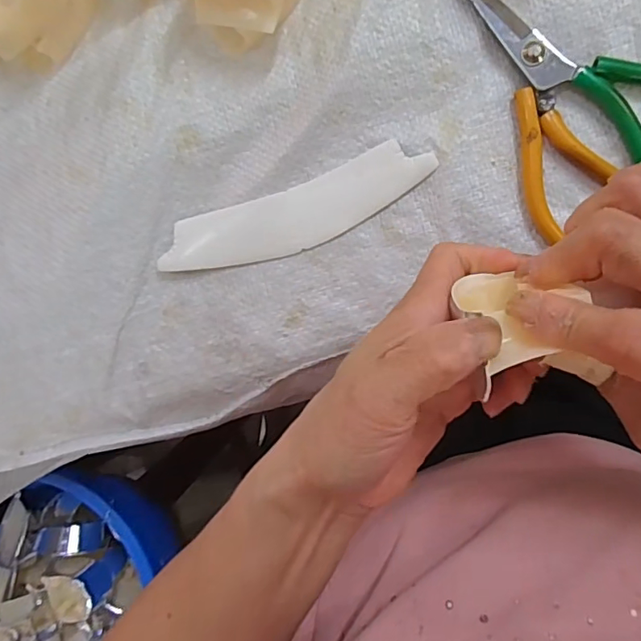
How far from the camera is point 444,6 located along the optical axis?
246mm

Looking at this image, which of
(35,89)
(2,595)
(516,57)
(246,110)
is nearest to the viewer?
(516,57)

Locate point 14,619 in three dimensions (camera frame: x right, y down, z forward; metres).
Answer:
(-0.258, 0.251, 0.499)

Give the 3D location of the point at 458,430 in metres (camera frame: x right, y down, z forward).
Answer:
(0.093, 0.071, 0.341)

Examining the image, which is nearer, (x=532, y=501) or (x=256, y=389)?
(x=532, y=501)

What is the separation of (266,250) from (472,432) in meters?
0.18

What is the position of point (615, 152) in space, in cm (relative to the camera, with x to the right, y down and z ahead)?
(14.9, -8.5, 23.7)

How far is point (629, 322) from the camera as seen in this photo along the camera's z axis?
5.47 inches

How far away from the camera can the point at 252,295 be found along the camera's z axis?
289 millimetres

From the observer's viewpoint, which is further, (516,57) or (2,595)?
(2,595)

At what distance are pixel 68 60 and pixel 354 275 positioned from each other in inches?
8.28

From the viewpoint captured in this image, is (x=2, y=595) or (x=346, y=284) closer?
(x=346, y=284)

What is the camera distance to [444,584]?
0.772 ft

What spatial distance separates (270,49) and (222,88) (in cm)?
3.4

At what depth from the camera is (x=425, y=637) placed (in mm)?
222

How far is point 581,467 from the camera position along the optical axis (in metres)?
0.27

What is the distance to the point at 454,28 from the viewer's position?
0.805 feet

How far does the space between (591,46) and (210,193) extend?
0.708ft

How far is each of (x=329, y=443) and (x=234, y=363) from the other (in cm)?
12.4

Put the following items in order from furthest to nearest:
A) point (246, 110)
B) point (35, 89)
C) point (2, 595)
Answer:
point (2, 595), point (35, 89), point (246, 110)

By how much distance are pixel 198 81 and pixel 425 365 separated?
0.21 metres

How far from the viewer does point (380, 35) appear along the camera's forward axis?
252mm

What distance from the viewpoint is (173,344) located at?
11.94 inches
